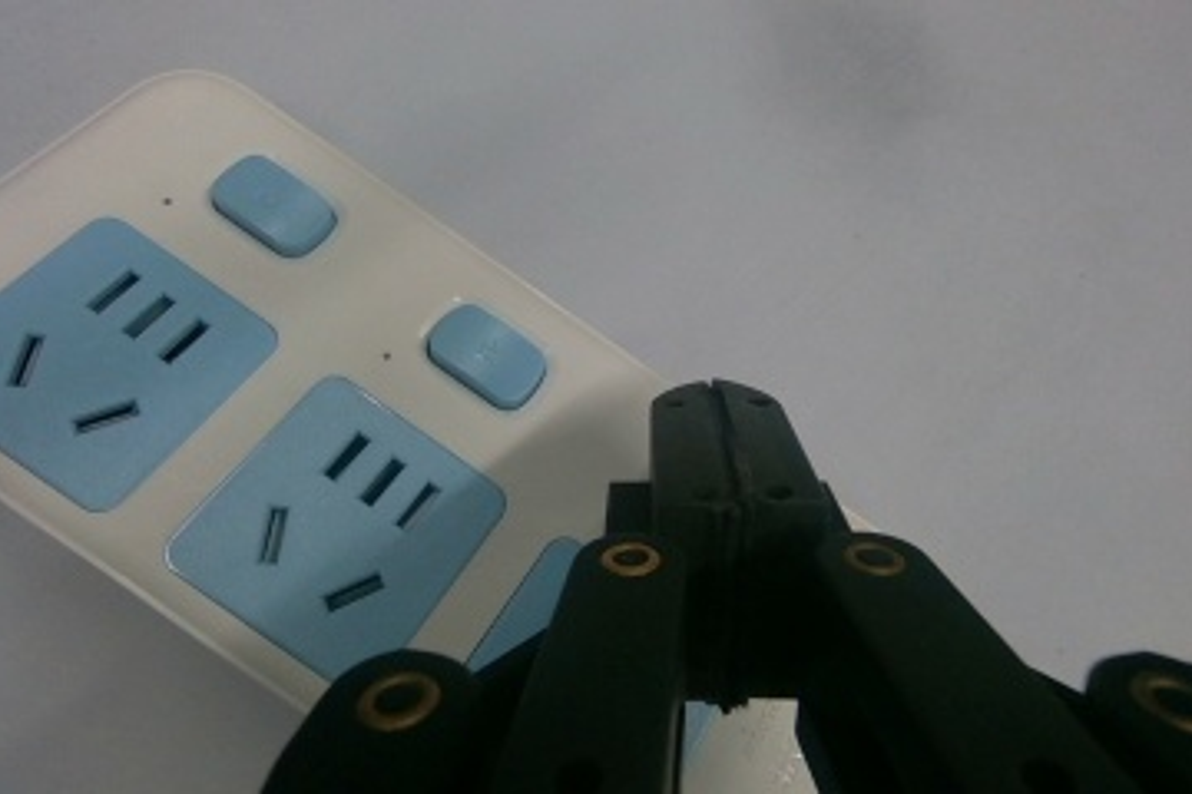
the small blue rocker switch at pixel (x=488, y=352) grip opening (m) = 0.012
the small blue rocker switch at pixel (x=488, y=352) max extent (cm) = 1.8
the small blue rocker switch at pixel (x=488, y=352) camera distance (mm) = 114
